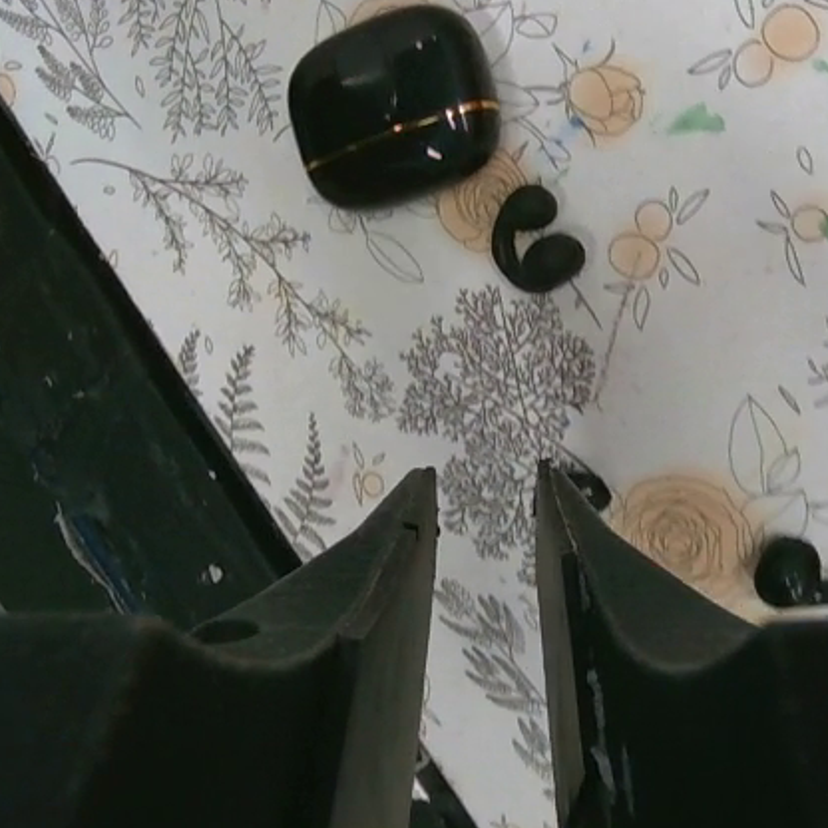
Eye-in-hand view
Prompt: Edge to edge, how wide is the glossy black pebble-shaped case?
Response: 2.0 inches

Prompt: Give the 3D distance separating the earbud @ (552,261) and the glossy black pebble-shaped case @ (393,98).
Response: 2.1 inches

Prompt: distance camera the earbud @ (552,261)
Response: 7.6 inches

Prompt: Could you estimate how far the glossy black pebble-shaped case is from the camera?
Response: 7.3 inches

